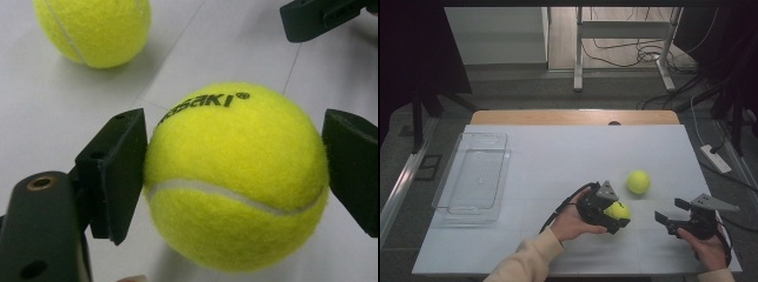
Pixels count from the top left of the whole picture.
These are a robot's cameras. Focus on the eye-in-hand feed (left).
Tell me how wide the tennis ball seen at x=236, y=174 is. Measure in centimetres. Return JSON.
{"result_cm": 6.1}
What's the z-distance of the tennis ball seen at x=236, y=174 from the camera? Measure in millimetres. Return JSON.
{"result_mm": 77}
